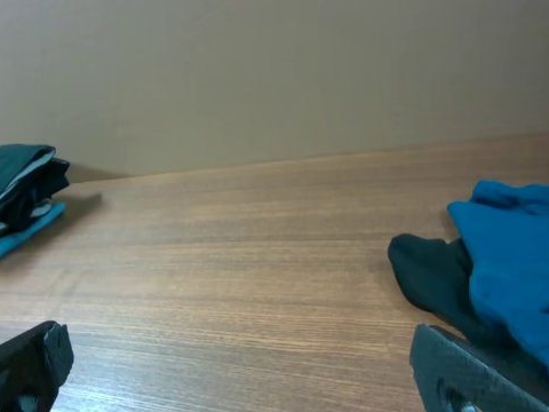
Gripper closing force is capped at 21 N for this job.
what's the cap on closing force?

The closing force is capped at 21 N.

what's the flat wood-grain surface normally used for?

It's normally used as a work surface to put things on.

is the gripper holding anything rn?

No, nothing between the jaws

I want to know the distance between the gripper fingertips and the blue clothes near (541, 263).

32.0cm.

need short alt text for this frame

Fabric piles on a wood-grain surface

